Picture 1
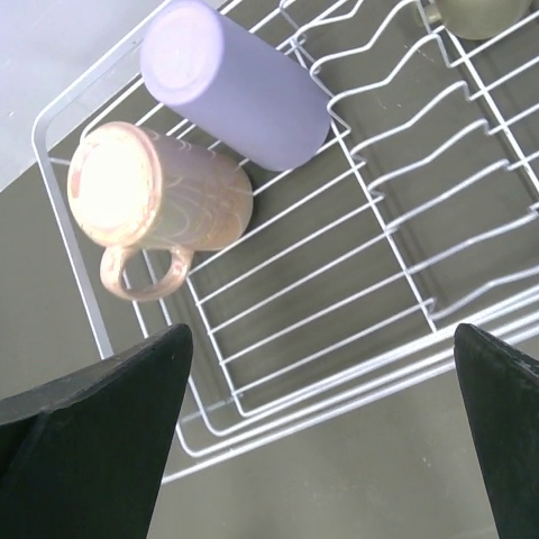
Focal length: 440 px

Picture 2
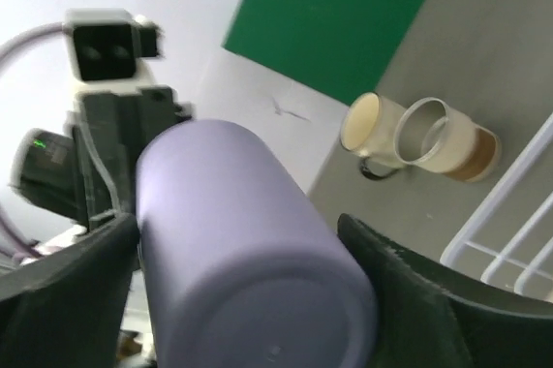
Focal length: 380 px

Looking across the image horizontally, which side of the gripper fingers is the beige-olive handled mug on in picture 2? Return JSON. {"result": "right"}
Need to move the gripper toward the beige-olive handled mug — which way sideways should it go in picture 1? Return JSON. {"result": "left"}
